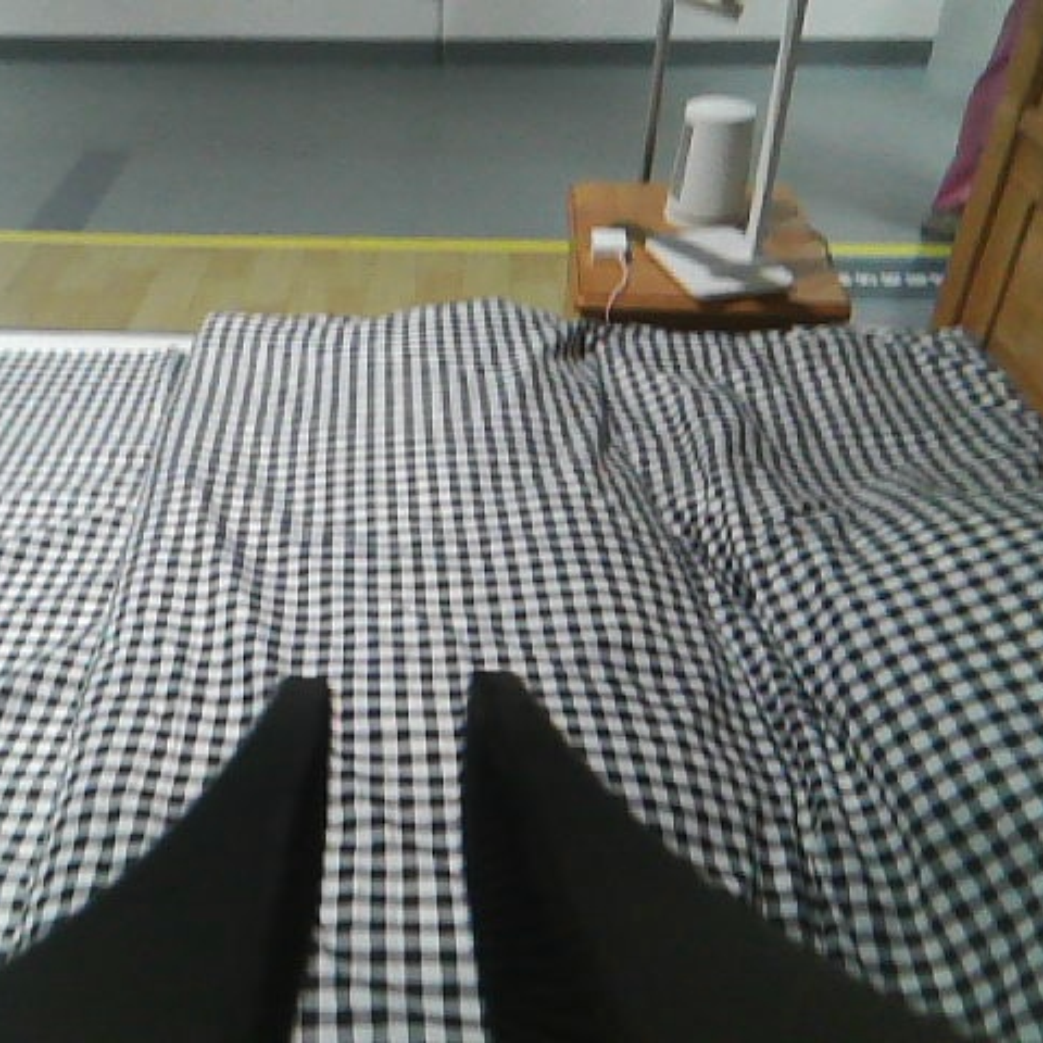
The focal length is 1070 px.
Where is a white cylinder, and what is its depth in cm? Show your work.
Pixel: (709, 194)
Edges: (706, 224), (715, 96)
Size in the image = √((715 - 706)² + (224 - 96)²) = 128 px
True size ≈ 19.7 cm
Distance from the camera = focal length × true size / size in the image = 1070 × 19.7 / 128 = 164.7 cm
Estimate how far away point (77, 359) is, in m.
1.457
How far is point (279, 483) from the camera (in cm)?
109.4
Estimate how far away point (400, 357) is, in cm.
127.3
